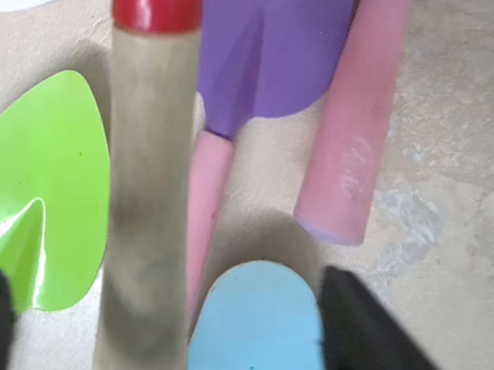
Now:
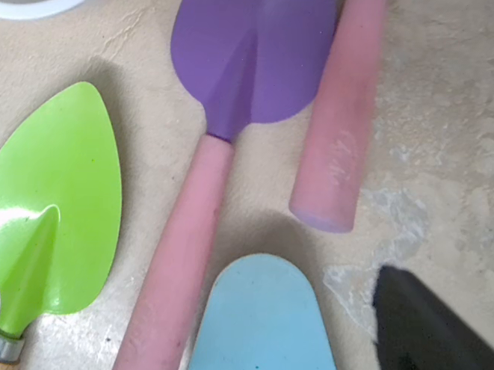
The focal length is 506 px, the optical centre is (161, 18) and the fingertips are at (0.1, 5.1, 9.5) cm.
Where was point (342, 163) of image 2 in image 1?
[356, 173]
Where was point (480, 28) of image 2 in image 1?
out of view
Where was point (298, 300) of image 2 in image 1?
[298, 305]
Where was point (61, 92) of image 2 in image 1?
[46, 80]
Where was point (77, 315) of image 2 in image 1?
[64, 312]
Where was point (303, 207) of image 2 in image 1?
[310, 217]
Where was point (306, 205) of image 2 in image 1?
[314, 215]
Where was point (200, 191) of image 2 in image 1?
[197, 192]
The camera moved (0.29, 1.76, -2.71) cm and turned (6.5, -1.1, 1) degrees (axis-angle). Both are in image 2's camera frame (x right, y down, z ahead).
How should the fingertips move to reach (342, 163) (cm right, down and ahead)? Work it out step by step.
Same point in image 1: (356, 173)
Lens distortion: small
With the camera's turn undone = (356, 173) rotated by (-6.5, 1.1, -1) degrees = (379, 236)
Parallax in y = 236 - 163 = 73 px
Pixels from centre = 236 - 18 = 218 px
Depth = (focal length · move down - pixels from centre · move ahead) / parallax = (506 · 1.76 - 218 · (-2.71)) / 73 = (890.56 - (-590.78)) / 73 = 1481.34 / 73 = 20.3 cm
Right of the camera ≈ 7.3 cm
Down from the camera ≈ 5.4 cm
Offset = (right, down, depth) - fingertips = (7.3, 5.4, 20.3) - (0.1, 5.1, 9.5) = (7.2, 0.3, 10.8) cm
Is that point where the fingertips would close? no
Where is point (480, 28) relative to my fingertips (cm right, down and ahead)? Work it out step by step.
Same point in image 1: out of view, so can't triangulate
Depth by eye ≈ 23.7 cm
Right of the camera = (x - centre x) · depth / focal length = (480 - 161) · 23.7 / 506 = 14.9 cm
Down from the camera = (y - centre y) · depth / focal length = (28 - 18) · 23.7 / 506 = 0.5 cm
Offset = (right, down, depth) - fingertips = (14.9, 0.5, 23.7) - (0.1, 5.1, 9.5) = (14.8, -4.6, 14.2) cm
Is that point where the fingertips would close? no
